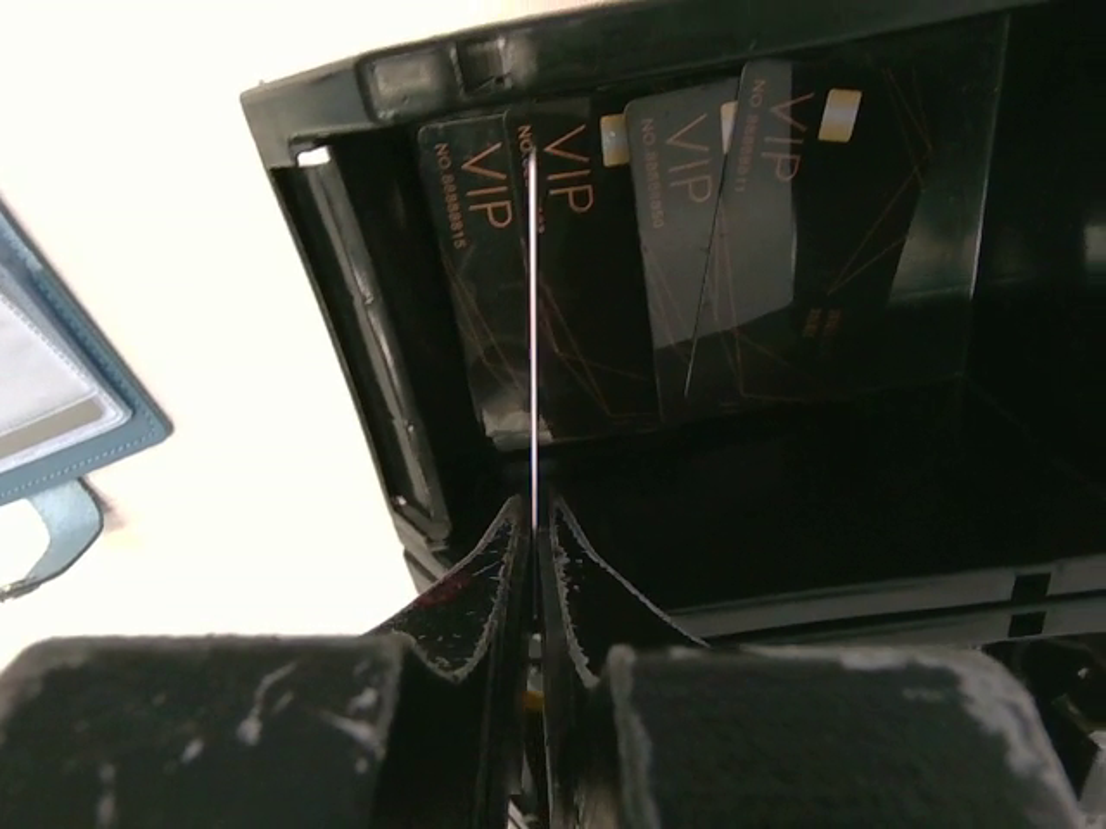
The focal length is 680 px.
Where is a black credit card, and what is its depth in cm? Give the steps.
Position in the image: (467, 159)
Opposite edges: (452, 290), (524, 273)
Size in the image = √((524 − 452)² + (290 − 273)²) = 74 px
Real size ≈ 1.9 cm
Distance from the camera = focal length × real size / size in the image = 680 × 1.9 / 74 = 17.5 cm
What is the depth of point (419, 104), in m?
0.093
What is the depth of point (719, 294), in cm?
17.5
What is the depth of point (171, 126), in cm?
16.7
